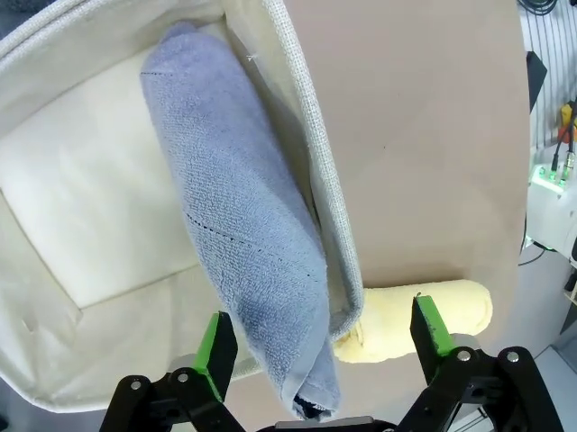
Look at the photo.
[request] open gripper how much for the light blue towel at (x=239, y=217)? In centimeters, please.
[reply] 6.5
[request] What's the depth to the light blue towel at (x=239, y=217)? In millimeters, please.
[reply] 163
